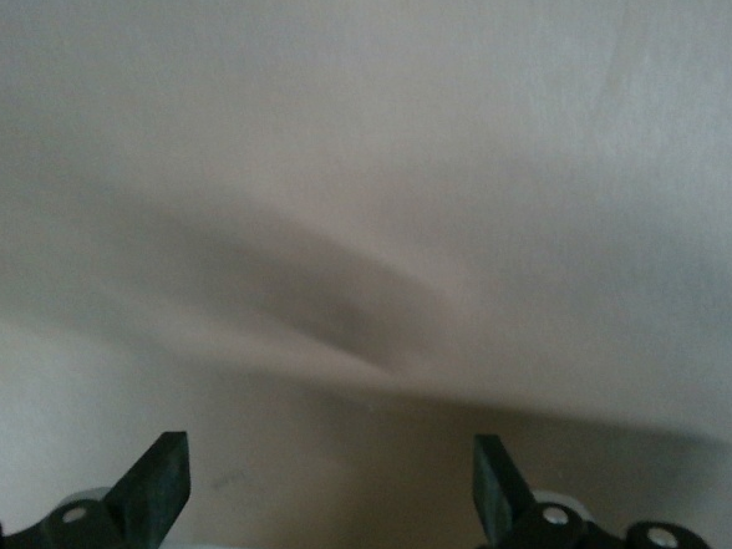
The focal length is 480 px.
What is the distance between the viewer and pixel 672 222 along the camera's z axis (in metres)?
0.168

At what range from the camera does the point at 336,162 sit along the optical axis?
163 mm

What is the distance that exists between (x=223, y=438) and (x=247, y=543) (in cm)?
7.3

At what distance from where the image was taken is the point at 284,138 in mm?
161

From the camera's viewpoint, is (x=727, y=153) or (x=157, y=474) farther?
(x=727, y=153)

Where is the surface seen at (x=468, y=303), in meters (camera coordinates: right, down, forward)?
(0.039, 0.011, 0.184)

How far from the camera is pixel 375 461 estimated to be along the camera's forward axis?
0.221 m

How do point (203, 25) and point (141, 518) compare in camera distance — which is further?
point (203, 25)

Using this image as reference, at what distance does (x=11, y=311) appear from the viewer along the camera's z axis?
194mm

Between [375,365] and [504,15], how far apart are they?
0.433 ft

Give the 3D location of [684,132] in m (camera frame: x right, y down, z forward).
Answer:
(0.102, -0.046, 0.155)

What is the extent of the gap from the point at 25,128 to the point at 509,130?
0.163m

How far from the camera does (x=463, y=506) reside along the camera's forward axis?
23.2 cm

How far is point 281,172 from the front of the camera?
0.543ft

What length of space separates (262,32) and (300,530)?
22.7cm

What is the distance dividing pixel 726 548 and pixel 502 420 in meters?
0.142

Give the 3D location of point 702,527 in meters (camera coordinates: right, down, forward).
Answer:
(0.163, 0.122, 0.231)

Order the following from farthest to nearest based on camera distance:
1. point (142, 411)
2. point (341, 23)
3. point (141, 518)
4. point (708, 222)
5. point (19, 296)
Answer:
point (142, 411) > point (19, 296) > point (708, 222) > point (341, 23) > point (141, 518)

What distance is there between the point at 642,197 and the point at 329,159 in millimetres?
108

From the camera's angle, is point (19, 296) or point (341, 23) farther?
point (19, 296)

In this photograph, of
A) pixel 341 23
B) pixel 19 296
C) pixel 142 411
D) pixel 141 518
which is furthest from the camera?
pixel 142 411

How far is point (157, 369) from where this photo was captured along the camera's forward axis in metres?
0.204

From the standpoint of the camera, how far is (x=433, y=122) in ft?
0.514
